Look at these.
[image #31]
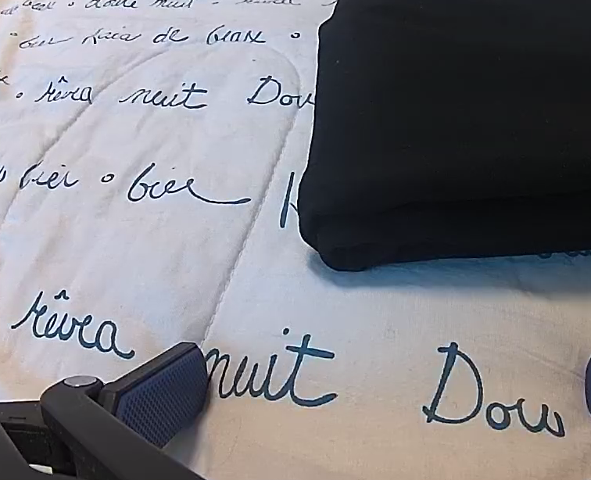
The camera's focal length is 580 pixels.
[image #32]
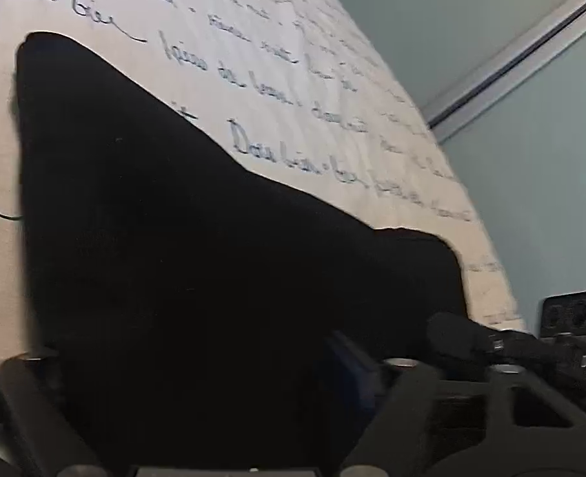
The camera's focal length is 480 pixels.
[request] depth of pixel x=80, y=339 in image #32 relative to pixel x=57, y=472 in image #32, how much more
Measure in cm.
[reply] 6.3 centimetres
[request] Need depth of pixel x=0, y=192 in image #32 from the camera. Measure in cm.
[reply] 13.7 centimetres
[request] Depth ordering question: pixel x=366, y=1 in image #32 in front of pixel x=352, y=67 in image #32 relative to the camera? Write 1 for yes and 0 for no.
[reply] 0
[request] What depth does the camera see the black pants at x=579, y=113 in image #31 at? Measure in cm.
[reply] 17.4 centimetres
